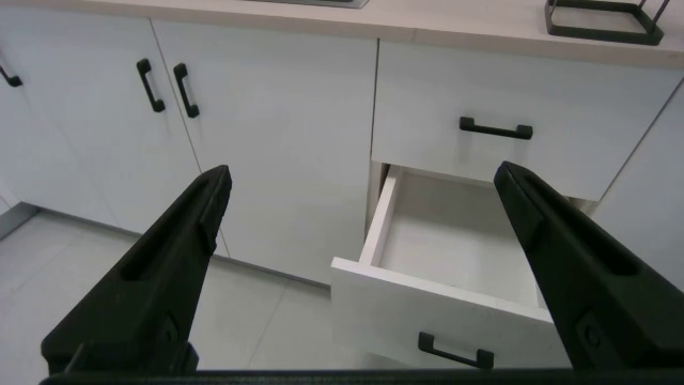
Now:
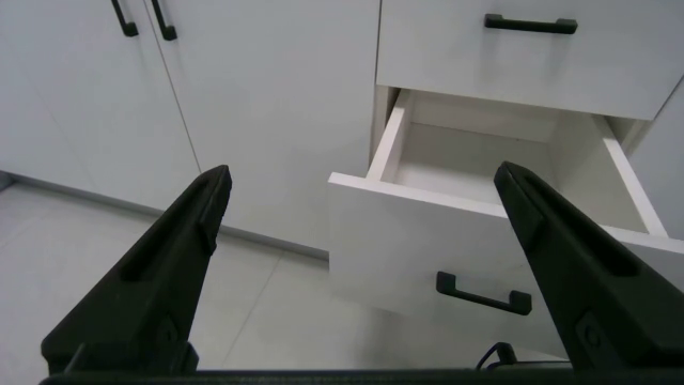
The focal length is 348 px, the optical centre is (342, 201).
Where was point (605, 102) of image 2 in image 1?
[560, 185]
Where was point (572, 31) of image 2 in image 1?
[529, 137]
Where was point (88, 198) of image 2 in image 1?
[107, 227]
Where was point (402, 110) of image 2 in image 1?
[394, 180]
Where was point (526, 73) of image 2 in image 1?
[495, 160]
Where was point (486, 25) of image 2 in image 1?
[461, 127]
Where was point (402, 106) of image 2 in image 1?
[393, 176]
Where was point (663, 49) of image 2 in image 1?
[601, 152]
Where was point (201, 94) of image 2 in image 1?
[218, 157]
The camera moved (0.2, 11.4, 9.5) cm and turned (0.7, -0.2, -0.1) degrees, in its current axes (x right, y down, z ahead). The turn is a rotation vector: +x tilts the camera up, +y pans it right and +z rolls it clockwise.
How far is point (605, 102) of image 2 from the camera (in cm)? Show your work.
Match in image 1: (560, 185)
Lens distortion: small
Corrected for the turn = (560, 185) rotated by (-0.7, 0.2, 0.1) degrees = (562, 190)
Parallax in y = 190 − 102 = 88 px
Pixels from centre = 190 − 201 = -11 px
Depth = (focal length × move down − pixels from centre × move ahead) ÷ parallax = (348 × 11.4 − (-11) × 9.5) ÷ 88 = (3967.2 − (-104.5)) ÷ 88 = 4071.7 ÷ 88 = 46.3 cm
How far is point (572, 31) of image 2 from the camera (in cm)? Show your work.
Match in image 1: (529, 137)
Lens distortion: small
Corrected for the turn = (529, 137) rotated by (-0.7, 0.2, 0.1) degrees = (530, 142)
Parallax in y = 142 − 31 = 111 px
Pixels from centre = 142 − 201 = -59 px
Depth = (focal length × move down − pixels from centre × move ahead) ÷ parallax = (348 × 11.4 − (-59) × 9.5) ÷ 111 = (3967.2 − (-560.5)) ÷ 111 = 4527.7 ÷ 111 = 40.8 cm
